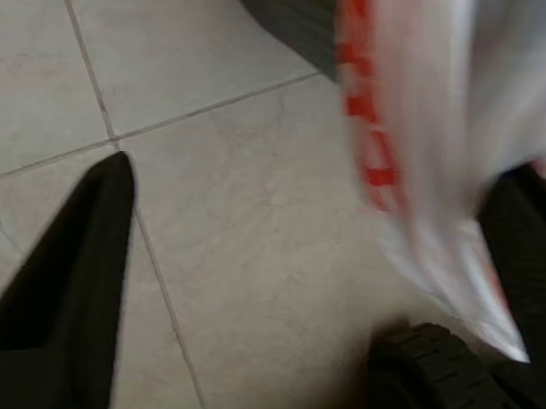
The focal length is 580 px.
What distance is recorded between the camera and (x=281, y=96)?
418 mm

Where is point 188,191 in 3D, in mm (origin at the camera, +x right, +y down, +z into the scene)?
(-63, -10, 417)

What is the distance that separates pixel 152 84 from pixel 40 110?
0.233 feet

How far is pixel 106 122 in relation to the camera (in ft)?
1.20

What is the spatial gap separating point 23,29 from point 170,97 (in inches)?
3.82

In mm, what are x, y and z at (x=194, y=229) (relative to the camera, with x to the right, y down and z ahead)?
(-62, 18, 436)

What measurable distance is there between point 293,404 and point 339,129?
0.955 ft

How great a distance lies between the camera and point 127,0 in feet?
1.14

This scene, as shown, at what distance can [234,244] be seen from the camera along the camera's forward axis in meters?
0.46

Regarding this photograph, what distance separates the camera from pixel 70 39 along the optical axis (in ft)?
1.11

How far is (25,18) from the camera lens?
1.063ft

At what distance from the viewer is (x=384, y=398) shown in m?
0.53

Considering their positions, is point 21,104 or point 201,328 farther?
point 201,328

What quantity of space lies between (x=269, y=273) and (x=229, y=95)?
0.551 ft

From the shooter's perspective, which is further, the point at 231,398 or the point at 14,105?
the point at 231,398

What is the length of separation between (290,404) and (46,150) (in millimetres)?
363

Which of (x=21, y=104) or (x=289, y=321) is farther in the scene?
(x=289, y=321)

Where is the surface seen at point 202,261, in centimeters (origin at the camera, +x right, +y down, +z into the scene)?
(-5.8, 4.4, 45.6)

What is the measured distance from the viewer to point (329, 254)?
1.704ft

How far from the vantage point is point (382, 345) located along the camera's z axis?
54.1 centimetres

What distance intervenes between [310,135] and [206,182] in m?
0.09
